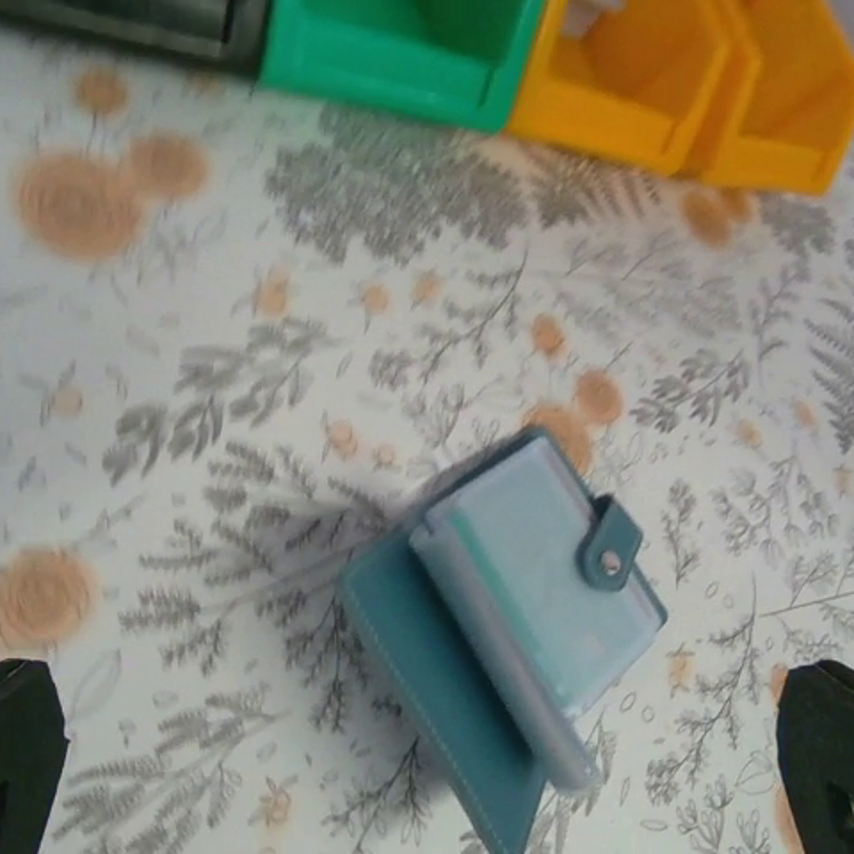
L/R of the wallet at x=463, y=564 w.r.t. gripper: right
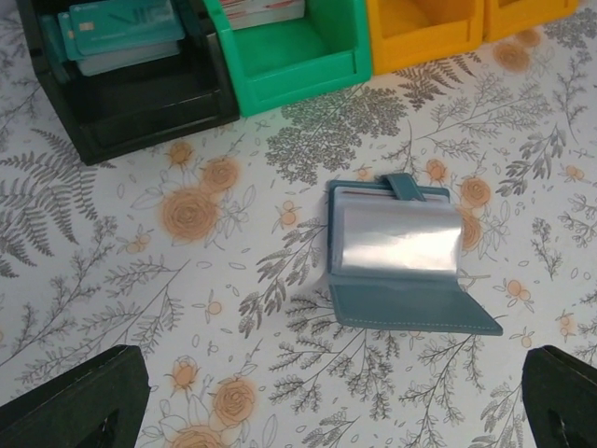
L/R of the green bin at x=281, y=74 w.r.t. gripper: left
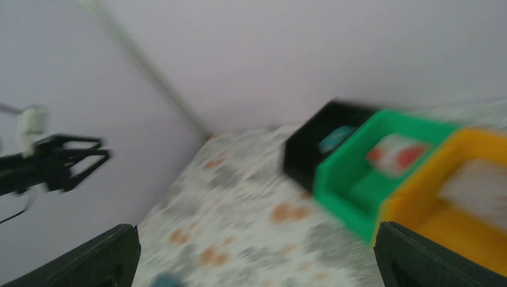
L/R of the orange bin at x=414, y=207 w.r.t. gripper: right
